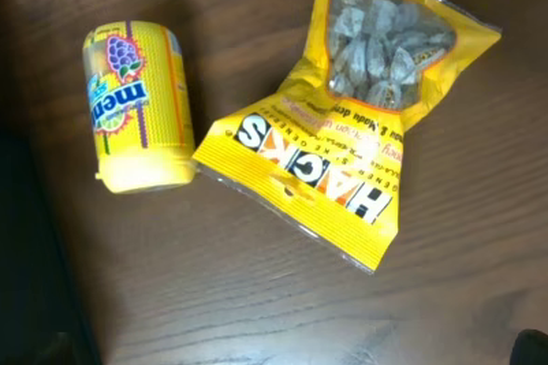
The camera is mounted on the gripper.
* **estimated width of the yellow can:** 5cm
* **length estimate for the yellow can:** 9cm
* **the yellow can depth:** 24cm
